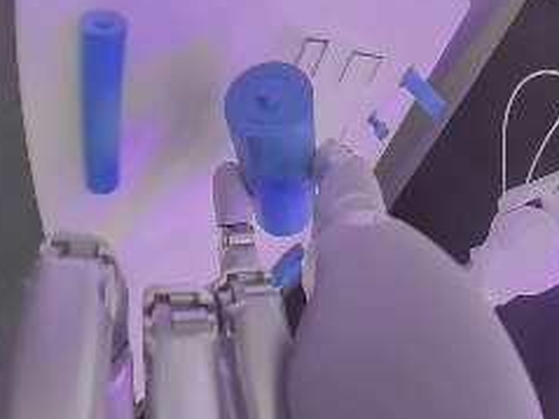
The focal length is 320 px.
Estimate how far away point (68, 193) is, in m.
0.10
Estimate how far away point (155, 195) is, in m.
0.14
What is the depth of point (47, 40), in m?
0.07
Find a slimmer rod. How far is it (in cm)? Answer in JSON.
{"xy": [101, 99], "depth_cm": 7.6}
